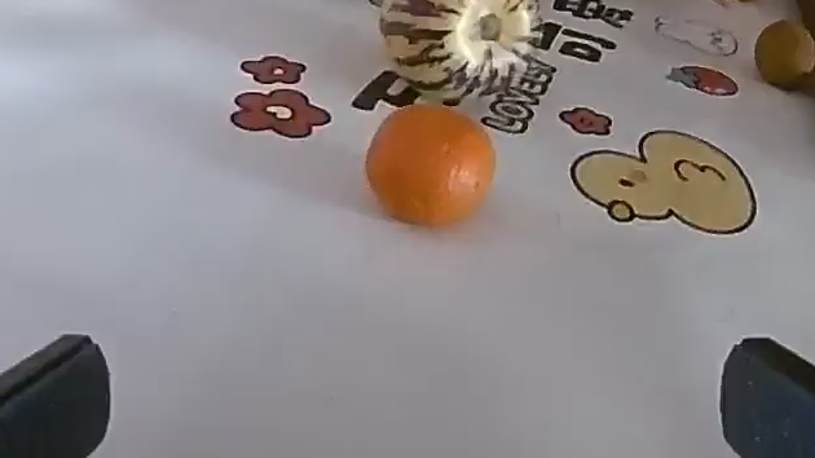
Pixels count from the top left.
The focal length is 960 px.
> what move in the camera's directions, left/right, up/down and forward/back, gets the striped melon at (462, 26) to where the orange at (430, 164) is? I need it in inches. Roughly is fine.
0 inches left, 2 inches down, 2 inches back
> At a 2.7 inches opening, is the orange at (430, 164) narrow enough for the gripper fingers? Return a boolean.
true
